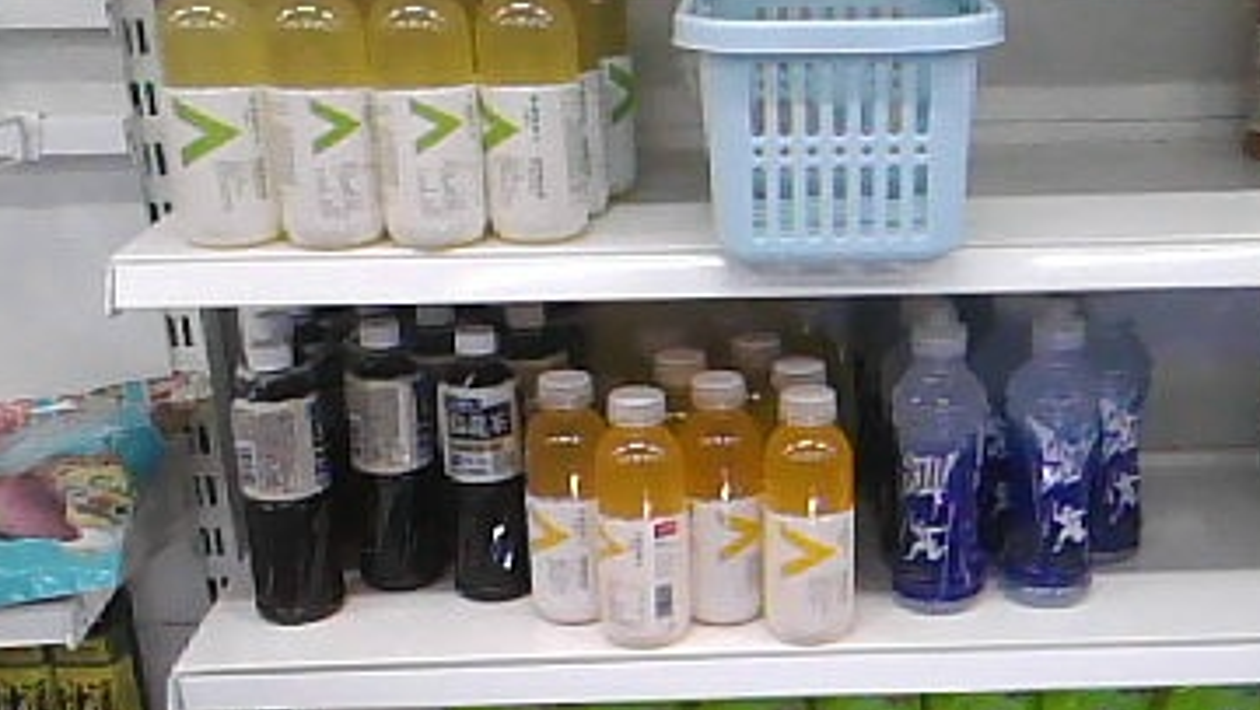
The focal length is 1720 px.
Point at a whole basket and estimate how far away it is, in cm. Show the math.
Pixel: (838, 162)
Edges: (698, 90), (974, 90)
Size in pixels = 974 - 698 = 276 px
True size: about 16.5 cm
Depth = focal length * true size / size in pixels = 1720 * 16.5 / 276 = 102.8 cm
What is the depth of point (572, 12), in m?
1.107
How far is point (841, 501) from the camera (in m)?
1.218
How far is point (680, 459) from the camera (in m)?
1.213
